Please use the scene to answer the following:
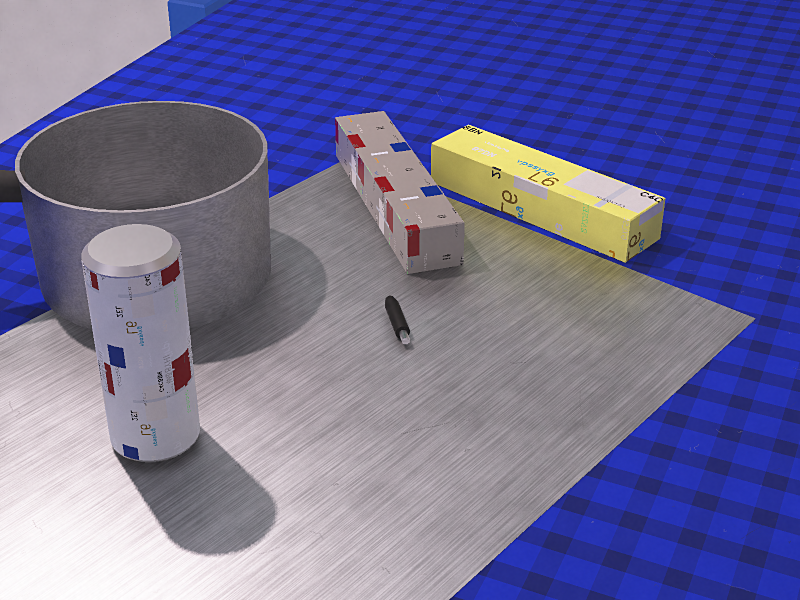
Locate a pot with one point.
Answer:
[148, 176]

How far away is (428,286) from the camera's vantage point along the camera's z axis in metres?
0.893

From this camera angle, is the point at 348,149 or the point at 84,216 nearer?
the point at 84,216

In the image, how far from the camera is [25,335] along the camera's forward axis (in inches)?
33.12

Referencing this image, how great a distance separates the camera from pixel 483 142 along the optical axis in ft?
3.303

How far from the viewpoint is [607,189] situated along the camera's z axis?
940 millimetres

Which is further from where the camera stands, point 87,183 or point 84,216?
point 87,183

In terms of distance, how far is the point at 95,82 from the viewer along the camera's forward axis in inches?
106.43

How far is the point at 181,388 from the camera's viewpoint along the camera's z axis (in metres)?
0.712

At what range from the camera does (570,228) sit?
94.3 centimetres

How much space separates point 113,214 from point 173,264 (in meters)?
0.135

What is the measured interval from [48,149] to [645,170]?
479 mm

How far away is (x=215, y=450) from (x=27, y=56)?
229.6cm

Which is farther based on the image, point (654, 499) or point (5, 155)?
point (5, 155)

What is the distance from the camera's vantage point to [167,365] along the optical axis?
0.697m

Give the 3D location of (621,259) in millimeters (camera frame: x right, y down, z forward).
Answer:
(162, -30, 922)

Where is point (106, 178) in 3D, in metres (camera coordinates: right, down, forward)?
(-0.221, -0.091, 0.945)

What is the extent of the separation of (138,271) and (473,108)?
0.553 m
